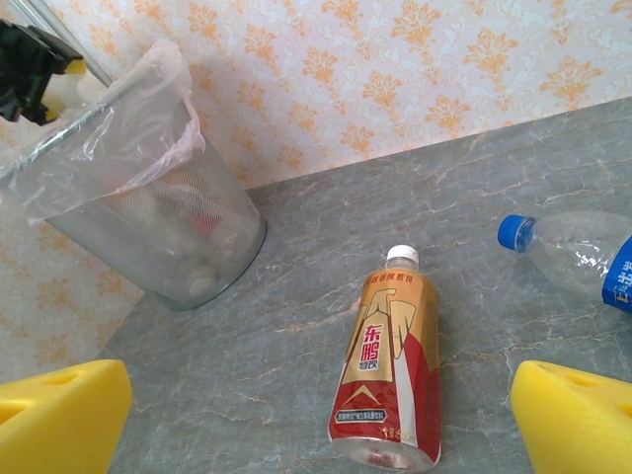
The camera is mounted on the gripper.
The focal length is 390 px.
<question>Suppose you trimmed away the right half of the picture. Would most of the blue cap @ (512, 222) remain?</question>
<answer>no</answer>
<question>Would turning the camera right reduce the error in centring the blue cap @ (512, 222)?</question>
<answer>yes</answer>
